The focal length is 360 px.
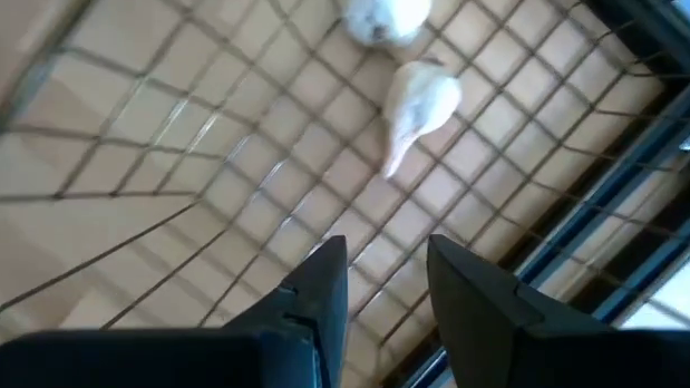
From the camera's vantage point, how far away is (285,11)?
0.22 metres

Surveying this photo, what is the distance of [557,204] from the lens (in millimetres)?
227

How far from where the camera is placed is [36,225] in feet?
0.77

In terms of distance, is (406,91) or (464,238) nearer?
(406,91)

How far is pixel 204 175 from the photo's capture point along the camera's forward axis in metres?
0.23

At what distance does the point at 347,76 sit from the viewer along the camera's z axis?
220 millimetres

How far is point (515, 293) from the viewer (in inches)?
2.70

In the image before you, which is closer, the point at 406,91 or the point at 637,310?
the point at 406,91

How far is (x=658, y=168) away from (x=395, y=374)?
205 mm

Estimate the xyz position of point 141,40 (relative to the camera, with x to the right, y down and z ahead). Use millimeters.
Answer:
(-124, -93, 219)

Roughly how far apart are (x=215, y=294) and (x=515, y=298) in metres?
0.21

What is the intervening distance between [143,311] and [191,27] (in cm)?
18.5

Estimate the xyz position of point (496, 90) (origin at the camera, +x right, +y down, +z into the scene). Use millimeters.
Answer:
(94, -64, 222)

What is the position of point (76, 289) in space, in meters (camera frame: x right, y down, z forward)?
(-0.178, 0.063, 0.239)

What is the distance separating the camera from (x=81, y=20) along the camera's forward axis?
21.8cm

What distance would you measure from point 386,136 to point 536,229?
0.11 metres

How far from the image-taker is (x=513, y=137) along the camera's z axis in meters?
0.23

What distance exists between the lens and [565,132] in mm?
224

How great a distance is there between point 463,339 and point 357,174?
0.16 m

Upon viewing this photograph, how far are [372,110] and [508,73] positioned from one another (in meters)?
0.09

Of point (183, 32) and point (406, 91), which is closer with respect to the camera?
point (406, 91)
